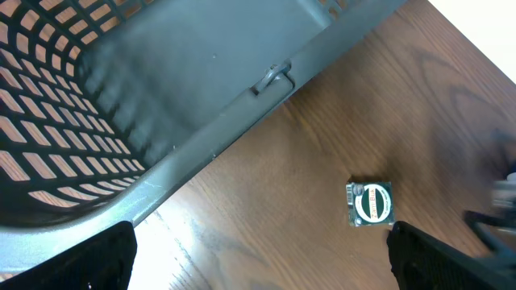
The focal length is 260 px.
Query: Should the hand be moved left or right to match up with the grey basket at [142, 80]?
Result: Confirmed: left.
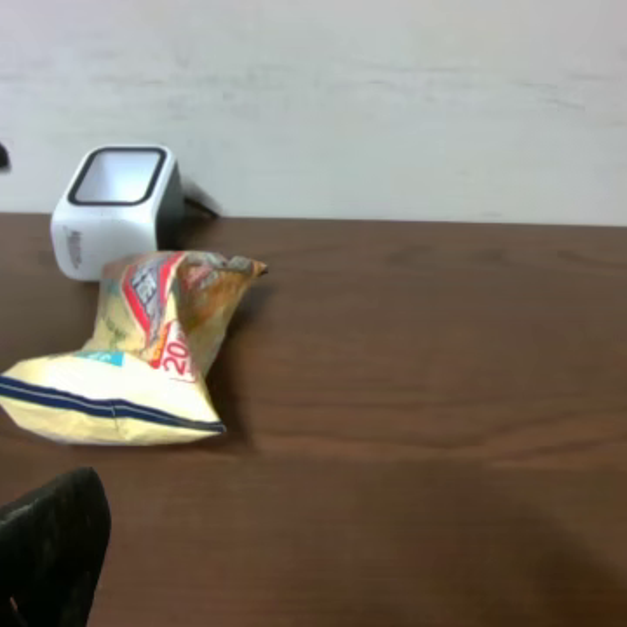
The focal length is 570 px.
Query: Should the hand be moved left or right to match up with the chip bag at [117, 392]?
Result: Confirmed: left.
